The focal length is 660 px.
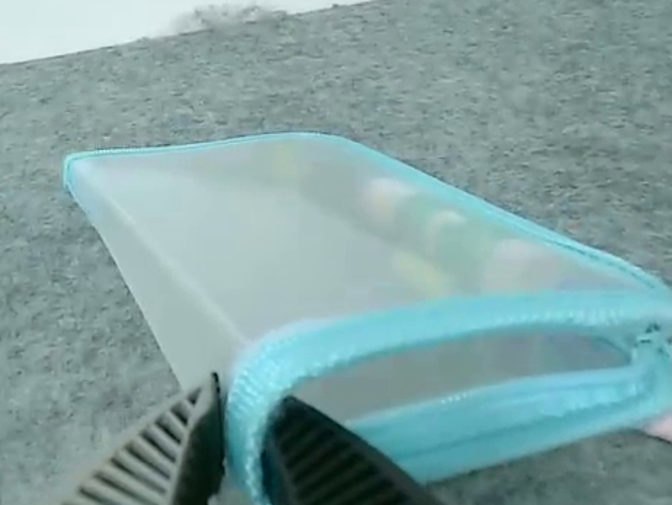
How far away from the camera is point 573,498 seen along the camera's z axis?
198 mm

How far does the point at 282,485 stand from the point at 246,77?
319 millimetres

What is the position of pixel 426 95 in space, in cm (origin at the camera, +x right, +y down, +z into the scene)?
(4.9, -8.5, 36.5)

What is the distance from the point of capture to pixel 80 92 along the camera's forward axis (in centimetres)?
38.2

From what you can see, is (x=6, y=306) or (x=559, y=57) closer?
(x=6, y=306)

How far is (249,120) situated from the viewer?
1.159 feet

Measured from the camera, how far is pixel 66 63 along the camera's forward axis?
0.406 m

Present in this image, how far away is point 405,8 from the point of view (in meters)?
0.439

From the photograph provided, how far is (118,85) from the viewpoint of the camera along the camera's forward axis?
1.263ft

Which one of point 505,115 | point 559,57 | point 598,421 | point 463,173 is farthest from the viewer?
point 559,57

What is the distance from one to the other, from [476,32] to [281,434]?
1.159ft

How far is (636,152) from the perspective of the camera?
32.1 cm

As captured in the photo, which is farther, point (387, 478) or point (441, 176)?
point (441, 176)

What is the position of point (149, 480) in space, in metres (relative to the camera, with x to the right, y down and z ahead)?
(-0.028, 0.034, 0.096)

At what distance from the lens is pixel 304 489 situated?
97mm

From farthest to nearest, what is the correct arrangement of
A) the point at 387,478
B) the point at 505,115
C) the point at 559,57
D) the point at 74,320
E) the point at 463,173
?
the point at 559,57
the point at 505,115
the point at 463,173
the point at 74,320
the point at 387,478

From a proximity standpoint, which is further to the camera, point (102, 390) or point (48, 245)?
point (48, 245)

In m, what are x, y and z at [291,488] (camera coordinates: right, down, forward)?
(-0.007, 0.036, 0.098)

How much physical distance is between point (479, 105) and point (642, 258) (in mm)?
125

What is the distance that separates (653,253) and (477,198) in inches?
2.83

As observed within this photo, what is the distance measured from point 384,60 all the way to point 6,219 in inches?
8.90

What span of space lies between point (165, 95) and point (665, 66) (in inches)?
10.88

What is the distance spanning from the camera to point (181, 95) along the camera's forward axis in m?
0.374
